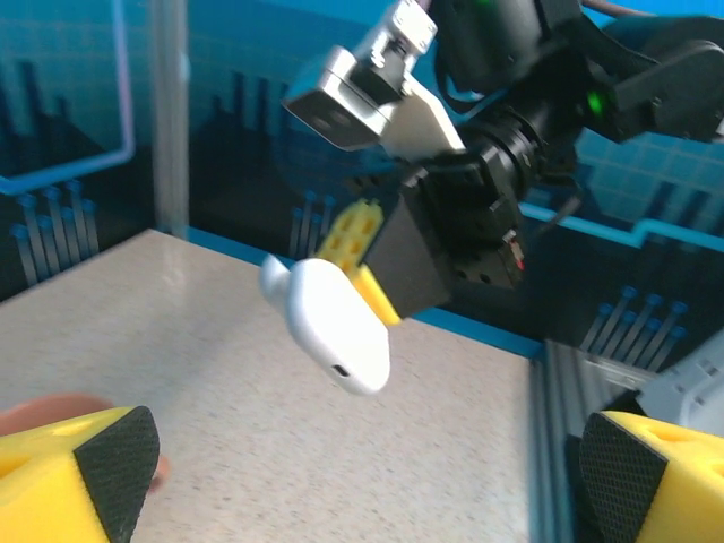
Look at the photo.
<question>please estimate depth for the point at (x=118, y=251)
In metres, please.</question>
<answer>The camera is 0.741 m from the point at (x=118, y=251).</answer>
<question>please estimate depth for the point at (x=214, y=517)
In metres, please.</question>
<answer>The camera is 0.400 m from the point at (x=214, y=517).</answer>
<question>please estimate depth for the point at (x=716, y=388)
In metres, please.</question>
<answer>The camera is 0.354 m from the point at (x=716, y=388).</answer>
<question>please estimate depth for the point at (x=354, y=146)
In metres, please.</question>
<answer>The camera is 0.222 m from the point at (x=354, y=146).</answer>
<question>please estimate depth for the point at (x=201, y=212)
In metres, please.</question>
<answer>The camera is 0.856 m from the point at (x=201, y=212).</answer>
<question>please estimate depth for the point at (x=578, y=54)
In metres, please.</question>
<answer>The camera is 0.239 m from the point at (x=578, y=54).</answer>
